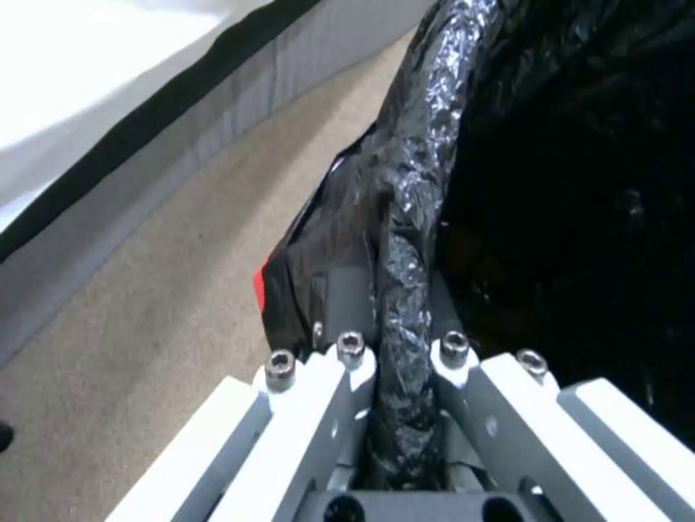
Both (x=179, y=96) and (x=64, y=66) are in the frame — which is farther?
(x=179, y=96)

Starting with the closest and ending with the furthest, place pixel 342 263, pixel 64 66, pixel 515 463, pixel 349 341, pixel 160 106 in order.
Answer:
pixel 515 463, pixel 349 341, pixel 342 263, pixel 64 66, pixel 160 106

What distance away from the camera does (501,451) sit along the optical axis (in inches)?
3.03

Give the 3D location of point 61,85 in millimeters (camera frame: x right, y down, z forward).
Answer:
(-201, -92, 245)

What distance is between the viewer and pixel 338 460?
86 millimetres

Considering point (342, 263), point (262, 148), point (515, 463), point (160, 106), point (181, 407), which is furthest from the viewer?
point (262, 148)

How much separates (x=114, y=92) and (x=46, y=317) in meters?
0.343

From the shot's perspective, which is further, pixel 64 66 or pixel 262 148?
pixel 262 148

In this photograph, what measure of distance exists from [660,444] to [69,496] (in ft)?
1.785

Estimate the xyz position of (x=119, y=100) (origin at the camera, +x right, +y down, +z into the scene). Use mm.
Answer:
(-193, -102, 297)

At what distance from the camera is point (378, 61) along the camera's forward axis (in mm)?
988

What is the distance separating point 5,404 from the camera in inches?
17.23

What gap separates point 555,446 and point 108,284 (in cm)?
61.4

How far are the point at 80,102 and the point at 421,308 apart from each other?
287 mm

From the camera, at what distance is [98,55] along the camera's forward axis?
0.868ft

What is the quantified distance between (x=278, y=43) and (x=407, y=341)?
2.296ft

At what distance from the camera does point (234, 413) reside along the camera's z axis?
74 millimetres

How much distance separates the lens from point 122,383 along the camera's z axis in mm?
472

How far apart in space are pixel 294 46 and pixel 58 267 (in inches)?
20.12

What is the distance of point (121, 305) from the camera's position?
0.520 metres

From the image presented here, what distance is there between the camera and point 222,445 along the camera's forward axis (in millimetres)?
68

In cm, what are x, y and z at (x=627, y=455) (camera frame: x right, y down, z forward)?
(5.2, 2.7, 6.5)

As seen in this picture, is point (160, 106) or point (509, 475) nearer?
point (509, 475)
